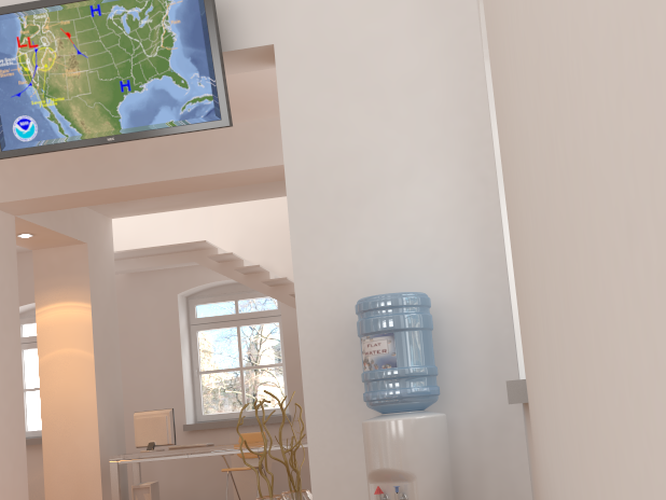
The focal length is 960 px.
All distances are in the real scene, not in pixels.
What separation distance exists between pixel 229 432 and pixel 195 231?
255 cm

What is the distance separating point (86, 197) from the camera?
8.29 metres

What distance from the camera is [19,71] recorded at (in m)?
5.39

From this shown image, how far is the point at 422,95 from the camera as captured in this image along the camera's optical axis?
514 cm

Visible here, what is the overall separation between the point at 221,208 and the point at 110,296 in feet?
6.74

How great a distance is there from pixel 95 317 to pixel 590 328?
9.82m

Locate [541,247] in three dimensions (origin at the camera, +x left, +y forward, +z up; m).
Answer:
(-0.29, 1.32, 0.00)

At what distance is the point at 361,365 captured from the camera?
4969 millimetres

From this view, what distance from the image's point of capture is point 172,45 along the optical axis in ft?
17.2

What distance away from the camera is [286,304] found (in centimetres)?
1168

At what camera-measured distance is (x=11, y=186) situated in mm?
8209

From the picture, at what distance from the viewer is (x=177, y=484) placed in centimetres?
1158

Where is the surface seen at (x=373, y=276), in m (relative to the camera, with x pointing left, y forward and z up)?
(-0.21, 5.03, -0.14)

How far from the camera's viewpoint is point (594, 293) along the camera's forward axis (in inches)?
26.9

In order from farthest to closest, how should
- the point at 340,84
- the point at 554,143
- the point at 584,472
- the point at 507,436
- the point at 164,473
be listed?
the point at 164,473 → the point at 340,84 → the point at 507,436 → the point at 584,472 → the point at 554,143

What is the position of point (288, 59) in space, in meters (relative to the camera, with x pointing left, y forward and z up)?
(0.24, 5.31, 1.04)

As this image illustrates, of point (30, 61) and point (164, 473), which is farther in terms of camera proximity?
point (164, 473)

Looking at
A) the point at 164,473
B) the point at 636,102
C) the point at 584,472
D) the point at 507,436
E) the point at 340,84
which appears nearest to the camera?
the point at 636,102

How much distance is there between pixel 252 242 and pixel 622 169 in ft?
37.6

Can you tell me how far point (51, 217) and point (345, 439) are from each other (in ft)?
18.0

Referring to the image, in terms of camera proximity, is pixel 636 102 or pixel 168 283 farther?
pixel 168 283

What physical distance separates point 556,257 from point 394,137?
163 inches
